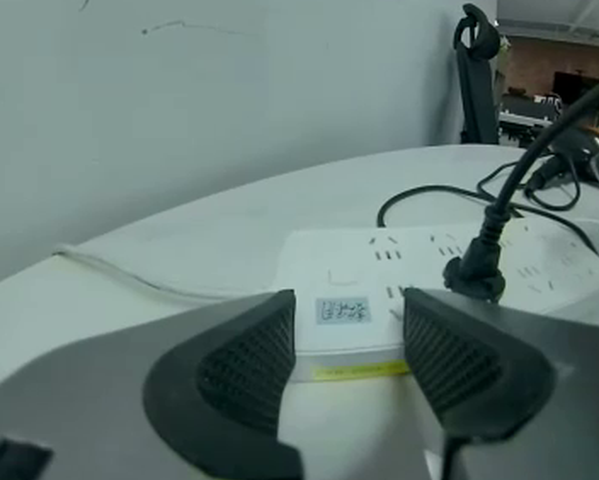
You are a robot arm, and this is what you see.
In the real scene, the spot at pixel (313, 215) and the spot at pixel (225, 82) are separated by 0.188 metres, point to point.
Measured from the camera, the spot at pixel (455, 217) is 0.238 metres away.
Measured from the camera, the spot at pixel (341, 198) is 0.287 metres away.
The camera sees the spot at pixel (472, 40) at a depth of 0.540 metres.
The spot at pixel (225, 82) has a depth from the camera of 0.264 metres.
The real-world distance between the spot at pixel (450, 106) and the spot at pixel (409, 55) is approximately 0.486 metres.
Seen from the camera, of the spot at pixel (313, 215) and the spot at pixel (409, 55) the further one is the spot at pixel (409, 55).
